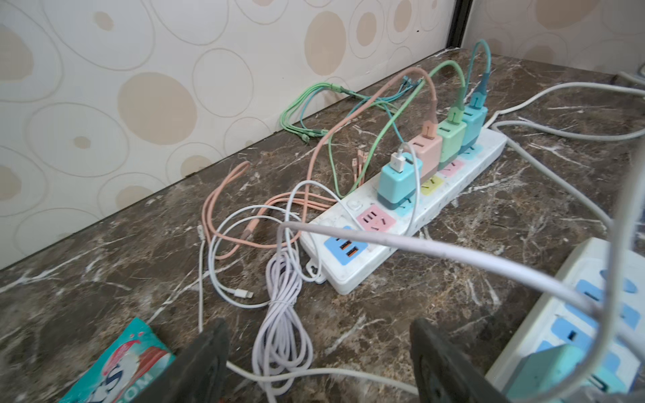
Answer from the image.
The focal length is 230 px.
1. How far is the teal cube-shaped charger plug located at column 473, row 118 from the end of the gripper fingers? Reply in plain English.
28.6 cm away.
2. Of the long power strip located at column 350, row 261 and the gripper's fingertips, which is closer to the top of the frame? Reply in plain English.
The long power strip located at column 350, row 261 is nearer the top of the frame than the gripper's fingertips.
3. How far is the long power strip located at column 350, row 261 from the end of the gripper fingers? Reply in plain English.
13.0 cm away.
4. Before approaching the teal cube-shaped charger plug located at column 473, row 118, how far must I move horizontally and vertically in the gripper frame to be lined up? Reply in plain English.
The gripper should go 18.4 cm to the right and 5.1 cm up.
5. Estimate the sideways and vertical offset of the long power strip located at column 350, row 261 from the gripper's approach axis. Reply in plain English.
In the gripper frame, pointing the fingers straight at the long power strip located at column 350, row 261 calls for a shift of 3.2 cm to the right and 6.0 cm down.
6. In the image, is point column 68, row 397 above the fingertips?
No.
